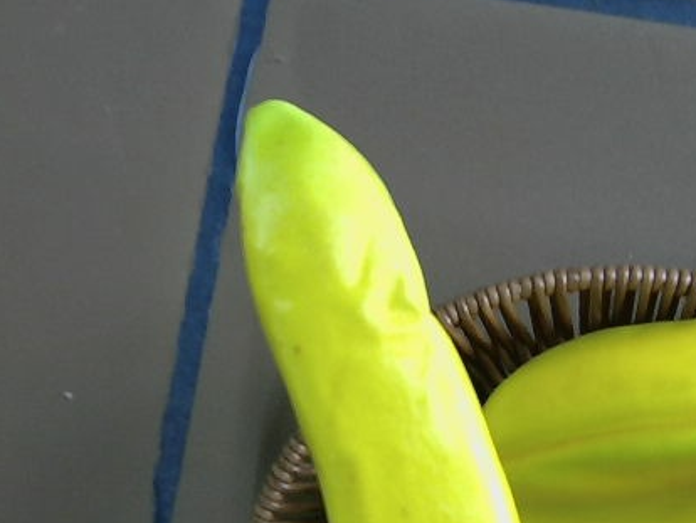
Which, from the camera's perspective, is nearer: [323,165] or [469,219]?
[323,165]

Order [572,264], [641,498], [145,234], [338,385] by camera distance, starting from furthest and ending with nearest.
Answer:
[145,234] → [572,264] → [641,498] → [338,385]

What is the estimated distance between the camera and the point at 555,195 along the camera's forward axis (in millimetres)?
261

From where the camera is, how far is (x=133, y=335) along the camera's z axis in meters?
0.284

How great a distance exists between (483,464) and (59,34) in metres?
0.232

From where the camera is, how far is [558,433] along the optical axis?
0.199 metres

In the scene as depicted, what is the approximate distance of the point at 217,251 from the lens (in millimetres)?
278

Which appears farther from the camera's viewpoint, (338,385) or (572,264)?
(572,264)

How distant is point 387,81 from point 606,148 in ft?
0.255

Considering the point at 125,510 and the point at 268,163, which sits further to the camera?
the point at 125,510

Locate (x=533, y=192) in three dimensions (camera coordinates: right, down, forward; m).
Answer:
(0.063, -0.023, 0.262)

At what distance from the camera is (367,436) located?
0.429 ft

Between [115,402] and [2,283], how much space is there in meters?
0.061

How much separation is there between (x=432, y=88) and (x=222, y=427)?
0.462 feet

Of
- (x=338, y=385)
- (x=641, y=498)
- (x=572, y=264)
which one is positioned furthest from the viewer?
(x=572, y=264)

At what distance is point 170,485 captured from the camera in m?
0.284

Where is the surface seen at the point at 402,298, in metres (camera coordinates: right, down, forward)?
(0.010, 0.007, 0.139)

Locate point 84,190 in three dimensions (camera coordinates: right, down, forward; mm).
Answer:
(-96, -26, 285)

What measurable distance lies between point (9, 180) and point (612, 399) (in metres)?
0.223

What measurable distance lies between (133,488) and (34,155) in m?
0.127

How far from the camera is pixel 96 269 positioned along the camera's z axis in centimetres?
28.5

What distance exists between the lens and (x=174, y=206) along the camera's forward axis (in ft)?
0.920

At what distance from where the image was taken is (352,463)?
0.131 m
